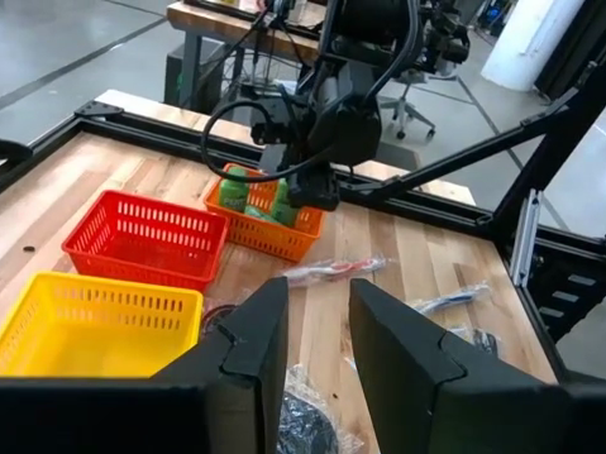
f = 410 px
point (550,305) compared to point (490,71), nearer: point (550,305)
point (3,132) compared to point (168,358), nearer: point (168,358)
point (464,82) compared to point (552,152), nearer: point (552,152)
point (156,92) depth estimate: 2.75 m
